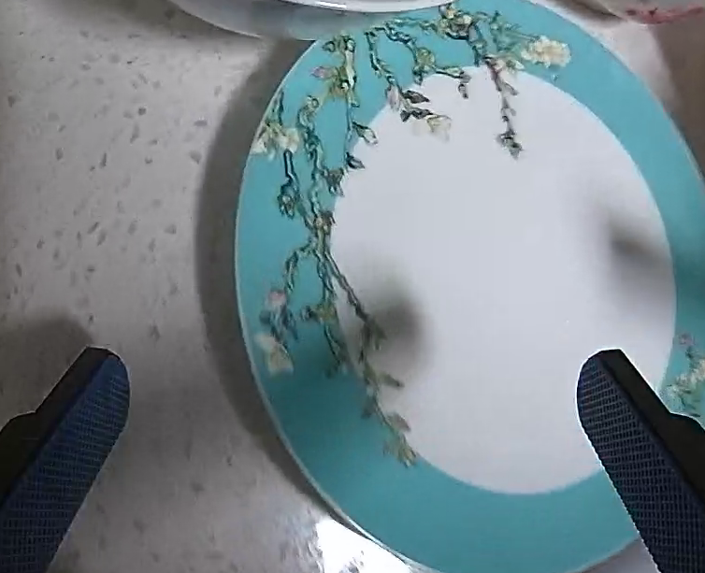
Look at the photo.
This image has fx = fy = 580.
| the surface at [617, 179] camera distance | 21.5 cm |
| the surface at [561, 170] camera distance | 20.3 cm |
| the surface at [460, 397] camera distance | 17.2 cm |
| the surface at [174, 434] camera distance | 14.0 cm |
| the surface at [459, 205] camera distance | 18.3 cm |
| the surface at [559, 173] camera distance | 20.3 cm |
